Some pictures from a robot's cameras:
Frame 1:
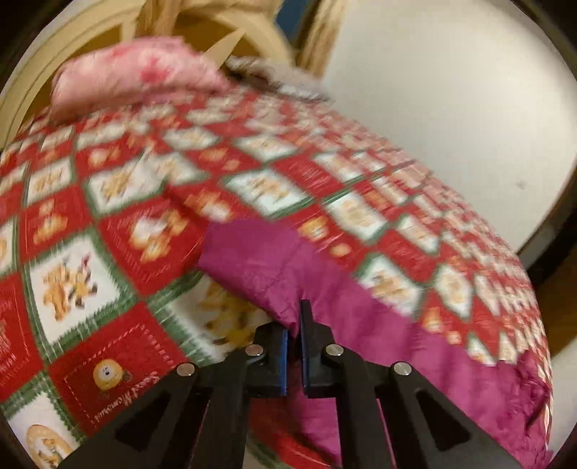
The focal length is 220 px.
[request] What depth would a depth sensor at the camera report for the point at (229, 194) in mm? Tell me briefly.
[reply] 231 millimetres or so.
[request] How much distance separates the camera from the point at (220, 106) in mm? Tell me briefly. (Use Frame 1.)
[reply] Approximately 462 millimetres.
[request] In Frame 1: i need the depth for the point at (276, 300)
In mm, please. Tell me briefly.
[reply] 114 millimetres.
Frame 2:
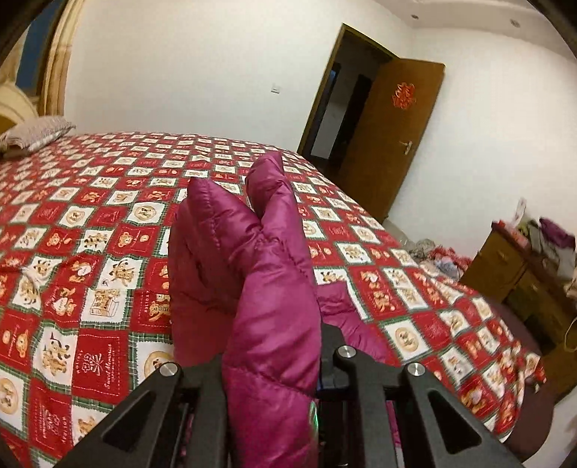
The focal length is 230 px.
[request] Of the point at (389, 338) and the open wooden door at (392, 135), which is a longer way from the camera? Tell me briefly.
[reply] It's the open wooden door at (392, 135).
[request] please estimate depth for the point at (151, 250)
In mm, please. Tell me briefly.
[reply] That's 347 millimetres.
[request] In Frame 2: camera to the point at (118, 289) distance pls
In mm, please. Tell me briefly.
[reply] Somewhere near 256 millimetres.
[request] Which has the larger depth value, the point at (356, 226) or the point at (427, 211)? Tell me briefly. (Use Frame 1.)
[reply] The point at (427, 211) is deeper.
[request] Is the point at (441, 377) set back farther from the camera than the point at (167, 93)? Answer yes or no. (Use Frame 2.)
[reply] No
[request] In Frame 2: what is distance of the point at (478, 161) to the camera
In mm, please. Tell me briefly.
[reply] I'd say 1352 millimetres.
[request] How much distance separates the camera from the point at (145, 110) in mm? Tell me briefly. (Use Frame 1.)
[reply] That's 338 millimetres.
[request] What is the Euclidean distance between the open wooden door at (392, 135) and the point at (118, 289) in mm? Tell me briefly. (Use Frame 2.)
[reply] The distance is about 2606 millimetres.
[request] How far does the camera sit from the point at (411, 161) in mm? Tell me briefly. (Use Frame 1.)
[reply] I'd estimate 834 millimetres.
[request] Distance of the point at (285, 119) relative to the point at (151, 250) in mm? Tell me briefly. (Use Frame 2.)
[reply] Straight line: 2152 millimetres.
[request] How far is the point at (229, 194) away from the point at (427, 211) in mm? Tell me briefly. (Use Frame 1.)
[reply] Straight line: 435 millimetres.
